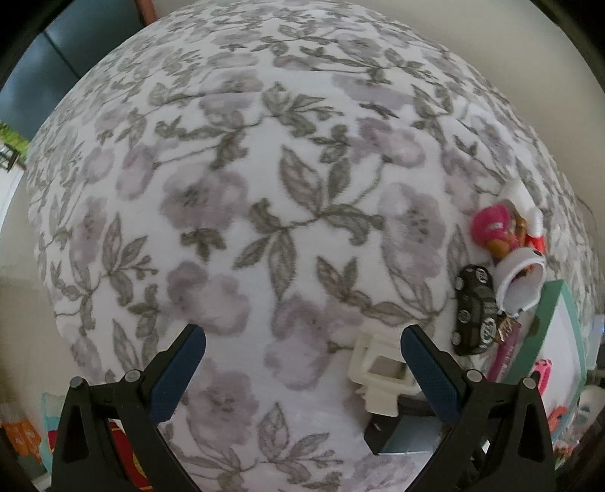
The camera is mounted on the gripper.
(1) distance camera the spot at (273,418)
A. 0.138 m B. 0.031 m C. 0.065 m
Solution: A. 0.138 m
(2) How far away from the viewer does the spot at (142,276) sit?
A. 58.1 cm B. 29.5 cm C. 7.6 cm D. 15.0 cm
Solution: D. 15.0 cm
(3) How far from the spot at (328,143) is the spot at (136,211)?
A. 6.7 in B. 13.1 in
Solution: A. 6.7 in
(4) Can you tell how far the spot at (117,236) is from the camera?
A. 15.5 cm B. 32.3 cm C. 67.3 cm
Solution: A. 15.5 cm
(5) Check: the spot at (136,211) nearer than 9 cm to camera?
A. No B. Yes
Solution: A. No
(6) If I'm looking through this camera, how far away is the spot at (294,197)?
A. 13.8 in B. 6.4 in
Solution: B. 6.4 in
